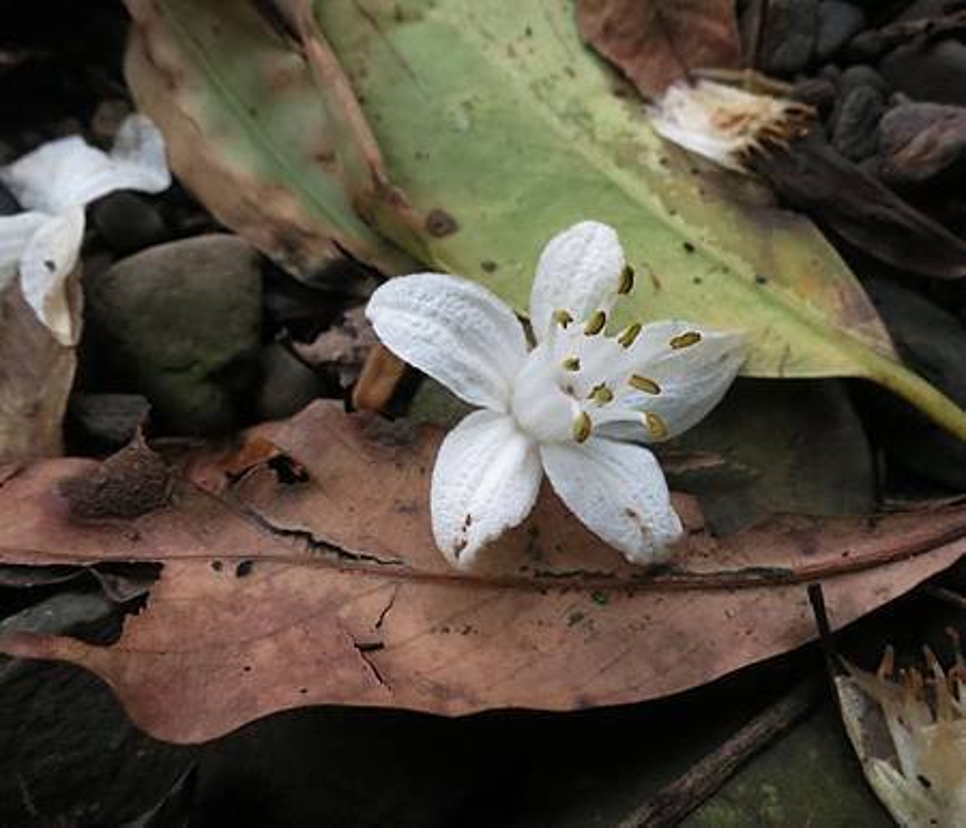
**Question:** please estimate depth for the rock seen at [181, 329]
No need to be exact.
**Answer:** 19 cm

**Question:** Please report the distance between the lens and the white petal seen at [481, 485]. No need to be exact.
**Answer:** 17 cm

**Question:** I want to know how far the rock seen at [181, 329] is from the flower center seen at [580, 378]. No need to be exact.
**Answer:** 4 cm

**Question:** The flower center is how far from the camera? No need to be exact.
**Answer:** 18 cm

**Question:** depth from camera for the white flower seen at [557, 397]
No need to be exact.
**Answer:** 18 cm

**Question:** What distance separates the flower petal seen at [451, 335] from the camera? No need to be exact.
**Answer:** 18 cm

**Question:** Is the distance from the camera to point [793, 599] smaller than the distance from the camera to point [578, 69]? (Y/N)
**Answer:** Y

